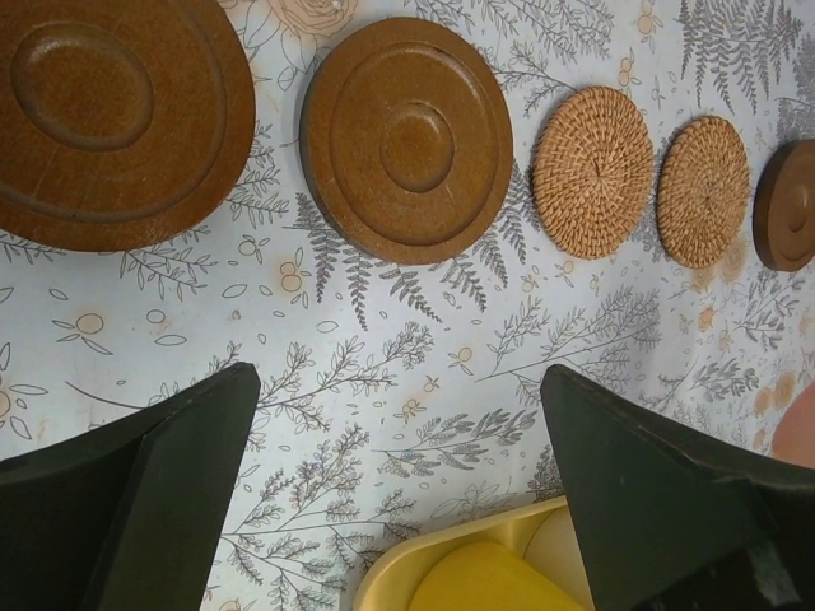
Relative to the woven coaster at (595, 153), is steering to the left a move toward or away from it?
away from
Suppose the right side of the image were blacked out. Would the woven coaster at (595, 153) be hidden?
yes
